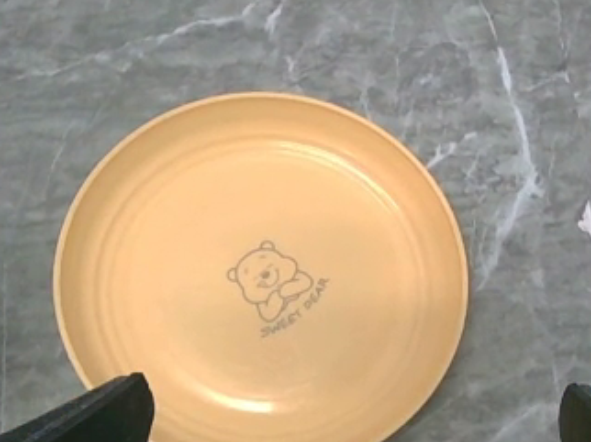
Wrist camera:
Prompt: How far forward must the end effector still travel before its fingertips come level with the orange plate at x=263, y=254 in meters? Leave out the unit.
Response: 0.182

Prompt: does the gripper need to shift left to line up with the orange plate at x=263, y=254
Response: Yes.

